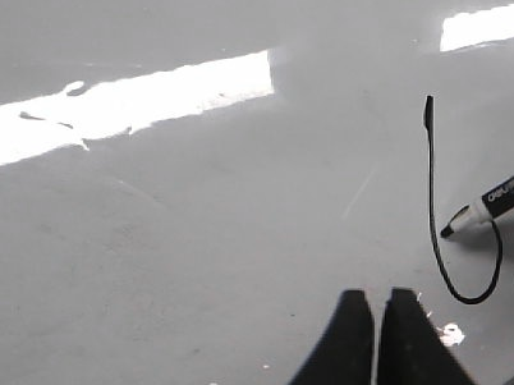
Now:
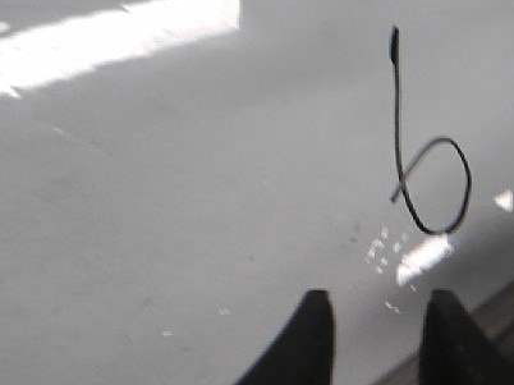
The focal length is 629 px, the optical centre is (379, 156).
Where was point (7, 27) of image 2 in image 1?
[81, 86]
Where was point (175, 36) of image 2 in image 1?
[228, 99]
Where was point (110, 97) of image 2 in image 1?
[165, 153]
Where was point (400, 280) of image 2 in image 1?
hidden
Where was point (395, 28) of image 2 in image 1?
[429, 96]
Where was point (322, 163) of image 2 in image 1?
[359, 223]
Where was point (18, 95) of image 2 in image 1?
[88, 148]
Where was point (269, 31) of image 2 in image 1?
[313, 98]
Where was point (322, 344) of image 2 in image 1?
on the gripper
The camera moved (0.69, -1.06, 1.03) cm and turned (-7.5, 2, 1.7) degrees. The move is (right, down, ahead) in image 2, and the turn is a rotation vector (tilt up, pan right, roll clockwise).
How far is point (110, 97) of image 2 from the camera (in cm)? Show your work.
Match in image 1: (165, 153)
Lens distortion: small
Without the rotation = (165, 153) rotated by (7.5, -2, -1.7) degrees = (137, 76)
Shift in x = 137 - 110 = 27 px
Pixels from centre = 137 - 379 = -242 px
Depth = (focal length · move right - pixels from centre · move ahead) / shift = (629 · 0.69 - (-242) · 1.03) / 27 = (434.01 - (-249.26)) / 27 = 683.27 / 27 = 25.3 cm
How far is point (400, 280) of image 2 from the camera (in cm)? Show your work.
Match in image 1: hidden, so can't triangulate
Estimated depth ≈ 31.2 cm
